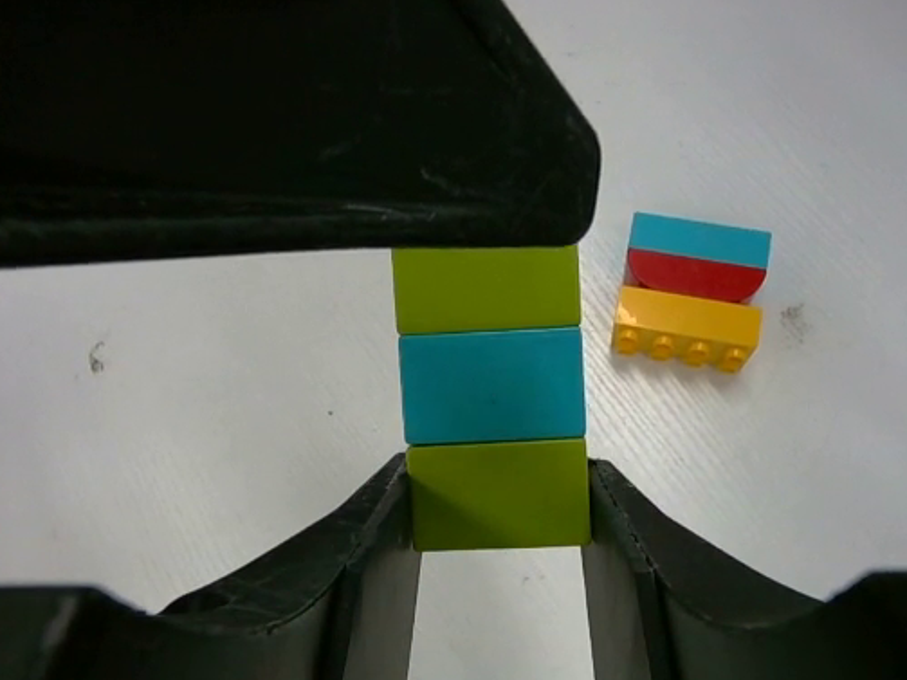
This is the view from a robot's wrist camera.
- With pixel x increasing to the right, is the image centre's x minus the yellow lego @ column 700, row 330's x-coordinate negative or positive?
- negative
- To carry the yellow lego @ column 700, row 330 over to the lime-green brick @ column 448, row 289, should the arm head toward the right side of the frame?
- no
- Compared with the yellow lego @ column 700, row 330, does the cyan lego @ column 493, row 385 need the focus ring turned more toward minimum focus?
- yes
